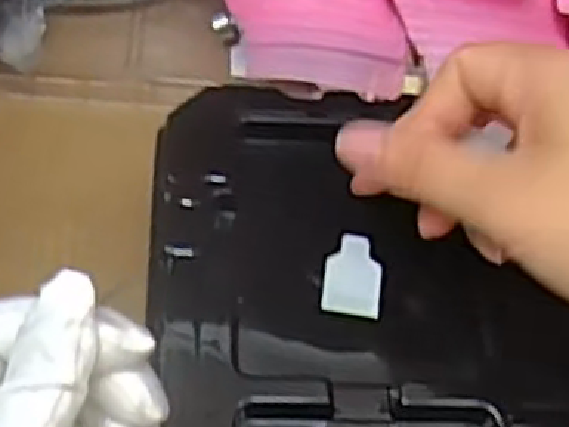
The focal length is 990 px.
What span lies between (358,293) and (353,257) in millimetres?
13

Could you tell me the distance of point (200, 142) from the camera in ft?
1.161

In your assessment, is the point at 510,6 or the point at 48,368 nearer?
the point at 48,368

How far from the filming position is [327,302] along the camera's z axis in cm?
33.2

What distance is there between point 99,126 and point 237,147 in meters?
0.114

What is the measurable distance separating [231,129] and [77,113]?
0.122m

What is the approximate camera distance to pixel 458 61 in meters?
0.318

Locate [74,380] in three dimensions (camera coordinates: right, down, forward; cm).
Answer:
(-5.4, 4.3, 25.5)

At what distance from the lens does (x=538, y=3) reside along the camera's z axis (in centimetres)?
42.4

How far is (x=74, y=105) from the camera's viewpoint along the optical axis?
1.483 ft

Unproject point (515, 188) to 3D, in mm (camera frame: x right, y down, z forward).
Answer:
(63, -7, 276)

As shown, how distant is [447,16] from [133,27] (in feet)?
0.507

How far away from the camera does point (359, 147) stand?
313 millimetres

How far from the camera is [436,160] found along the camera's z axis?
0.967ft

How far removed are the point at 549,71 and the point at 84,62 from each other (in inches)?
9.76

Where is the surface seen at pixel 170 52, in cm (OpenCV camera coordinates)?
(-5.5, -7.8, 47.9)

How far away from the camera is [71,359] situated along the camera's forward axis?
256 mm

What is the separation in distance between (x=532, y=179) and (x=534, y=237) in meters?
0.016

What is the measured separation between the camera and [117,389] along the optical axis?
0.266 meters
